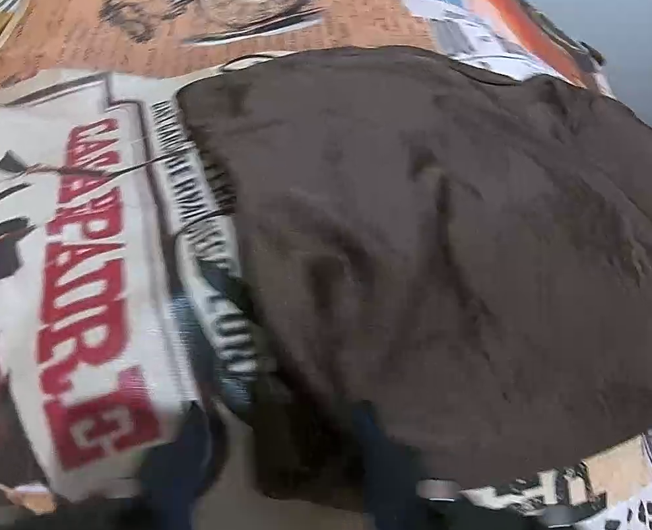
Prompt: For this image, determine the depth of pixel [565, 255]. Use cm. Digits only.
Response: 16.9

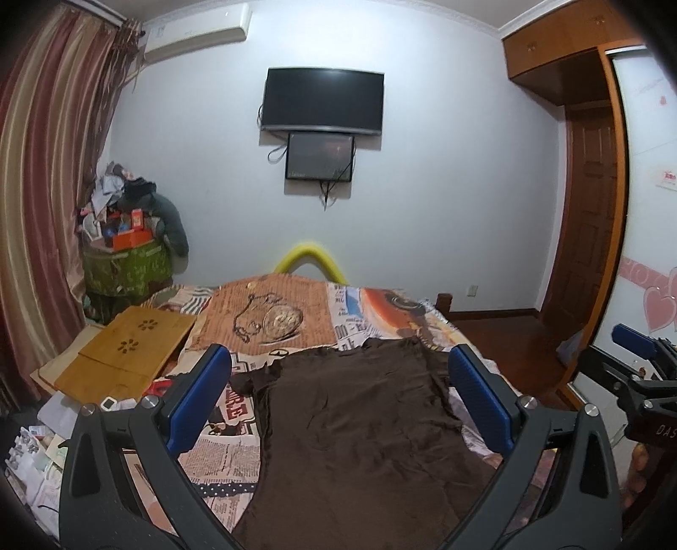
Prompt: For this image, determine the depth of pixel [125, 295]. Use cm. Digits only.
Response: 120.1

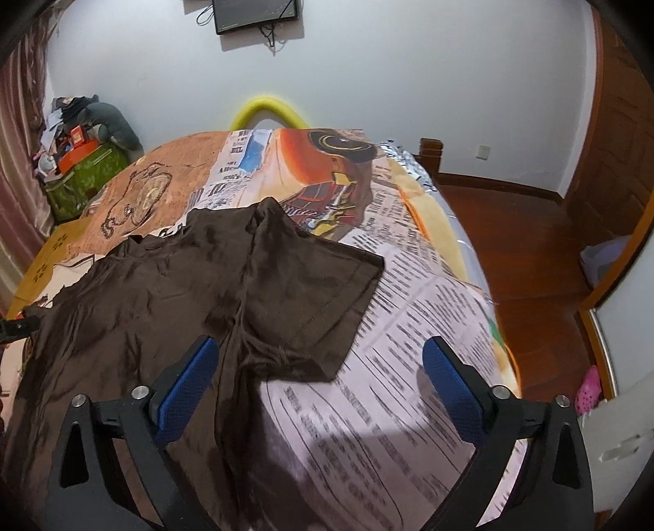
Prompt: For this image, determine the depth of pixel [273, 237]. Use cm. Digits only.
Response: 21.9

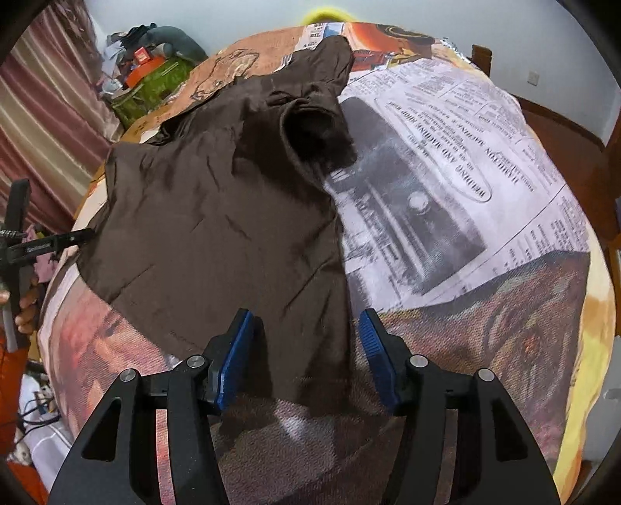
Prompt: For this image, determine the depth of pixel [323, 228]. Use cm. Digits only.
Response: 14.8

